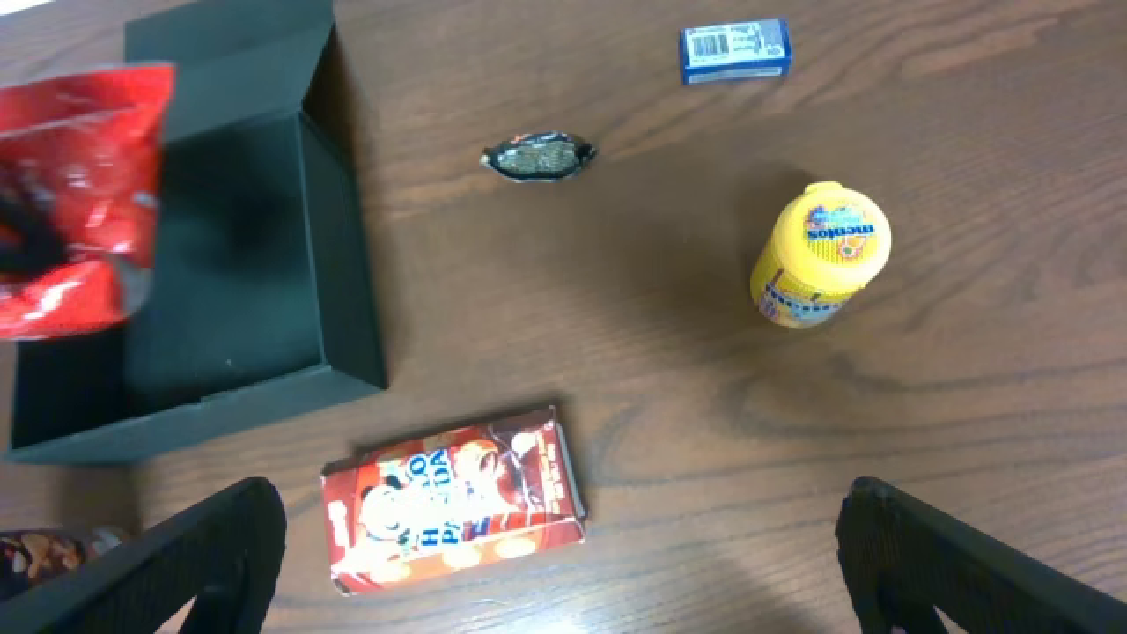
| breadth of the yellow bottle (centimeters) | 5.4 |
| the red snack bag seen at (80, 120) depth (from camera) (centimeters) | 26.6 |
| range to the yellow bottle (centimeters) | 28.6 |
